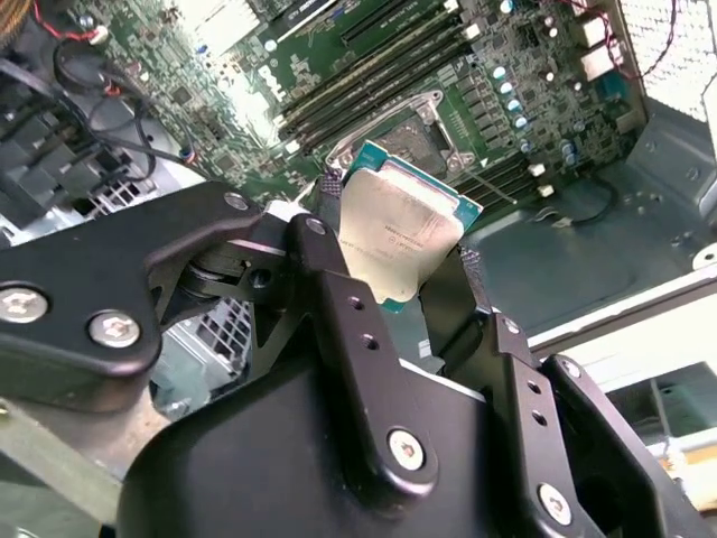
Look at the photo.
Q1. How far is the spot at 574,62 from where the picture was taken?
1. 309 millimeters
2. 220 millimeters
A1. 1. 309 millimeters

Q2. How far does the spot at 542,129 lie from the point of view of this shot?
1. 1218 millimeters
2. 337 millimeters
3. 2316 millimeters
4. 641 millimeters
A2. 2. 337 millimeters

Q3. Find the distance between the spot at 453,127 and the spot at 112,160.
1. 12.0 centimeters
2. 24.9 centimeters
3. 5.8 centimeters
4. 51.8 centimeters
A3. 2. 24.9 centimeters

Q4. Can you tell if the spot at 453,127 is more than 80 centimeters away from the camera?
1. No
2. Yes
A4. 1. No

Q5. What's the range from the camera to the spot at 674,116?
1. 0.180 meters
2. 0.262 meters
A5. 2. 0.262 meters

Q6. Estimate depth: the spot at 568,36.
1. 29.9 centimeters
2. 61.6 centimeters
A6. 1. 29.9 centimeters

